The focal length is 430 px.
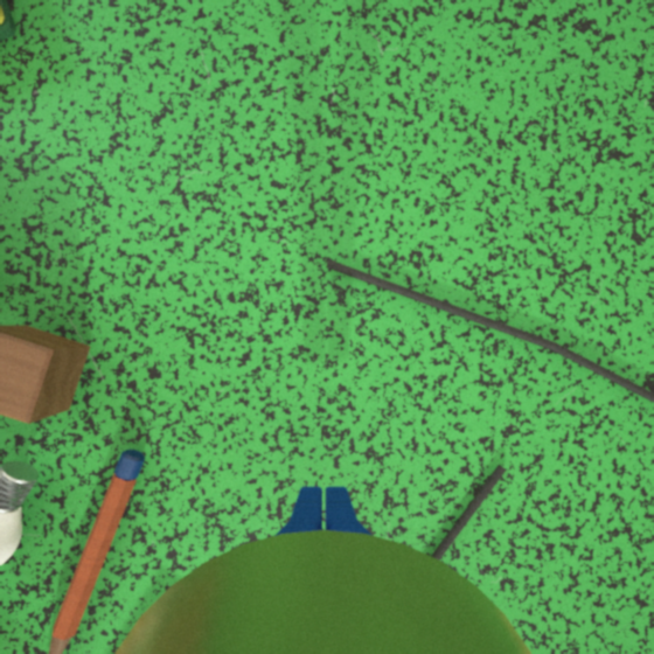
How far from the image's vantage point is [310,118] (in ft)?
0.603

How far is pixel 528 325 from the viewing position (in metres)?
0.187

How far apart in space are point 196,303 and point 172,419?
0.051m

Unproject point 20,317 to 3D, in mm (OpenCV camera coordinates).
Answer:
(-129, -4, 181)

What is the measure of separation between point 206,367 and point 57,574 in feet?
0.352

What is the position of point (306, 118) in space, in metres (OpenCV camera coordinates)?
(-0.009, -0.089, 0.184)

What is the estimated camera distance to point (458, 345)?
0.186 m

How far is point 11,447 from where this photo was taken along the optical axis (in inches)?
7.12

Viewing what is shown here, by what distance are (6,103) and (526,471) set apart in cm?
27.1

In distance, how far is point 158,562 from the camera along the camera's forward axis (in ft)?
0.601

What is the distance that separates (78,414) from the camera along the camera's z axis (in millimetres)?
182

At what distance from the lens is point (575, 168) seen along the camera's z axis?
187 mm

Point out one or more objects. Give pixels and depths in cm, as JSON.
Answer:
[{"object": "cube", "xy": [37, 373], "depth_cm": 15.3}, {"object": "pencil", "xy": [96, 549], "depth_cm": 17.3}]

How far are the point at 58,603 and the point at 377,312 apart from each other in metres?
0.183

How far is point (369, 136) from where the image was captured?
0.605 ft
